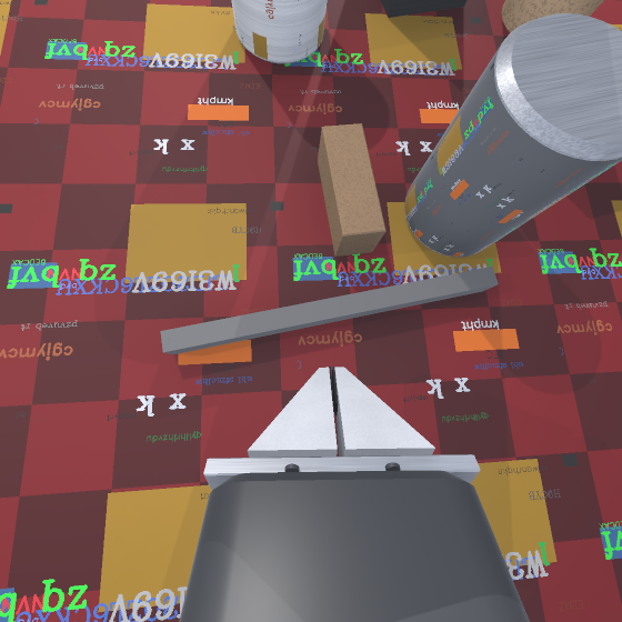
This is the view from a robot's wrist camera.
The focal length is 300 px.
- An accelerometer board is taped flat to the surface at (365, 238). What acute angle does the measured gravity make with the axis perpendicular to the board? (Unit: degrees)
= 89
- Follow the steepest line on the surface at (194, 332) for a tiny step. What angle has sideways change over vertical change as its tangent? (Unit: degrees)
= 90
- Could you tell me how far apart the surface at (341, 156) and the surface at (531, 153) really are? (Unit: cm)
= 10.7
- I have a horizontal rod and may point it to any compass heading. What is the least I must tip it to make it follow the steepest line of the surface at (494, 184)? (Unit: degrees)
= 90
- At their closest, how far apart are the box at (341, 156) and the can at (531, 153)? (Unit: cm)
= 3.0
